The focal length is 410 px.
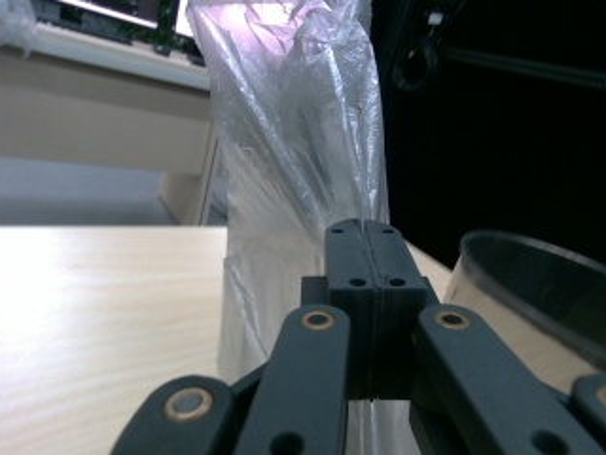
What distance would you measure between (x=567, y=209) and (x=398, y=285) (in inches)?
47.98

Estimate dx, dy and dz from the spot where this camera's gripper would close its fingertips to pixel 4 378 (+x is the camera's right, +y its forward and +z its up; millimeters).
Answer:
(-204, 155, -88)

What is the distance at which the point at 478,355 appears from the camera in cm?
6.2

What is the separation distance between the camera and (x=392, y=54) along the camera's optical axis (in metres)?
1.431

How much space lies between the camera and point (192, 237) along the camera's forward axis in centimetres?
51.0

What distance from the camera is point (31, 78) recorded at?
4.371 ft

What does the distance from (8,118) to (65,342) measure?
1.374 meters

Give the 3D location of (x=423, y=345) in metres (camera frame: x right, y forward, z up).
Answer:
(0.021, 0.070, -0.020)

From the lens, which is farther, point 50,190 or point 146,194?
point 146,194

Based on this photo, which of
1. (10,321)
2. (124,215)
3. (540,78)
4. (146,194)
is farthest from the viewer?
(146,194)

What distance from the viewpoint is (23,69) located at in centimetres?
131.0

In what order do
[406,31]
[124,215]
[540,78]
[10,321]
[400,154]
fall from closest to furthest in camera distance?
[10,321], [540,78], [406,31], [400,154], [124,215]

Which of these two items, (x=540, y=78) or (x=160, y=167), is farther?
(x=160, y=167)

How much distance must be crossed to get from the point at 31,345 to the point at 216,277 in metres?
0.179

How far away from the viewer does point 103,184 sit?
223.8cm

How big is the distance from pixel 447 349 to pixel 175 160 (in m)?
1.748

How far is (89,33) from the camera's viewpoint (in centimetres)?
155.5

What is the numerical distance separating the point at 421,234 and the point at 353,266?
1454 millimetres

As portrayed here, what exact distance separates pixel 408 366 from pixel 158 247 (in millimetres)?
428

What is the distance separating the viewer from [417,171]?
1.495m

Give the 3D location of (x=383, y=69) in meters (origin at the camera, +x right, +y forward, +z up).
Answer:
(0.294, 1.476, 0.577)

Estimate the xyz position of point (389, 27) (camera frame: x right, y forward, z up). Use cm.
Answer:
(30.5, 142.8, 70.7)

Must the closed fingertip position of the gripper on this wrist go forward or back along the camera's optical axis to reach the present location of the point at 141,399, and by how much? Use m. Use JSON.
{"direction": "forward", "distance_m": 0.166}

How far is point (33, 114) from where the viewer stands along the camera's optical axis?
1385 mm

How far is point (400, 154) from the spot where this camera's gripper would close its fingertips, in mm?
1520

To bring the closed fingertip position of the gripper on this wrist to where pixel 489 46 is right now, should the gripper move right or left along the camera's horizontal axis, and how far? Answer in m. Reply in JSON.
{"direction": "right", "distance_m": 0.573}
